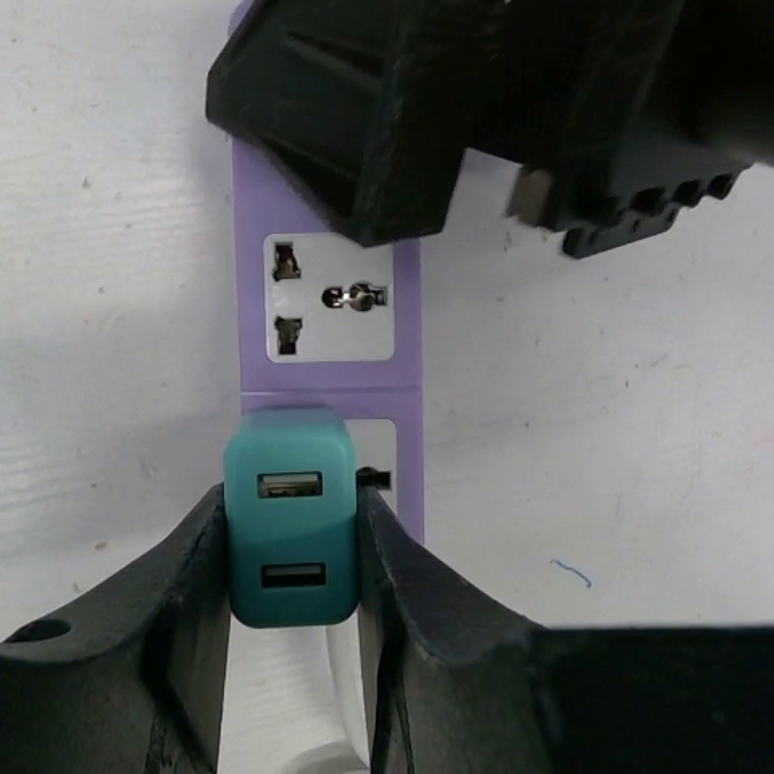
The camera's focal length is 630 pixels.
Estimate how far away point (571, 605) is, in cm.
25.6
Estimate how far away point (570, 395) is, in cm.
23.9
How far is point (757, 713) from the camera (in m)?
0.031
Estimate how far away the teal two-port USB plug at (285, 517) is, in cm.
12.2
